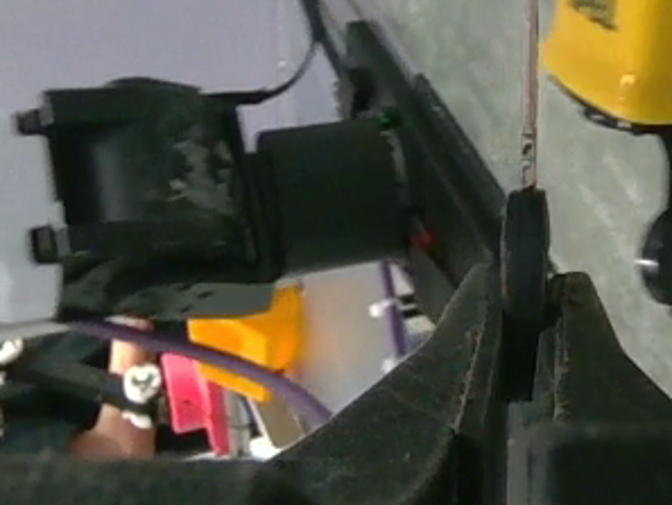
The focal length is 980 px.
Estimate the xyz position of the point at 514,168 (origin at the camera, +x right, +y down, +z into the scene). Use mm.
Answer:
(62, -29, 339)

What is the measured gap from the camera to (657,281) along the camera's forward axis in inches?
7.85

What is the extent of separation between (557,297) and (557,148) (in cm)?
18.4

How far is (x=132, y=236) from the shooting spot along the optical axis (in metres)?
0.371

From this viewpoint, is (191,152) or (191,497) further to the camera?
(191,152)

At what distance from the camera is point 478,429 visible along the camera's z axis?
0.086 metres

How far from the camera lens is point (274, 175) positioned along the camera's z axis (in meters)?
0.405

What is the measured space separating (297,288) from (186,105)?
16.49 inches

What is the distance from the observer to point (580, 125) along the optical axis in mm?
280

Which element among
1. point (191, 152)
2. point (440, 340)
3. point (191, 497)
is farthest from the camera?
point (191, 152)

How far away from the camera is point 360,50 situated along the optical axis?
474mm

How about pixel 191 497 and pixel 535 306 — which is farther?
pixel 535 306

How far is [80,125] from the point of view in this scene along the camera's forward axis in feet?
1.245

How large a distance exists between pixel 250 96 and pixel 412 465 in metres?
0.363

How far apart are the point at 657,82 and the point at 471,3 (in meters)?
0.169

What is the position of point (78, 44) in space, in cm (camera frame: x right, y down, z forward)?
(-16.0, -13.5, 67.6)

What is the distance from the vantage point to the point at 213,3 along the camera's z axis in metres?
0.679

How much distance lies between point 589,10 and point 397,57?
0.249 m

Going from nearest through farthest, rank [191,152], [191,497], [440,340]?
[191,497]
[440,340]
[191,152]

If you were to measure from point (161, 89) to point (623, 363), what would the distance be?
12.61 inches

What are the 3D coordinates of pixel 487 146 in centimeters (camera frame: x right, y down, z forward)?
(5.6, -3.9, 36.0)

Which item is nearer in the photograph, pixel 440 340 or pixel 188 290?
pixel 440 340

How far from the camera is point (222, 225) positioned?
38.4 cm
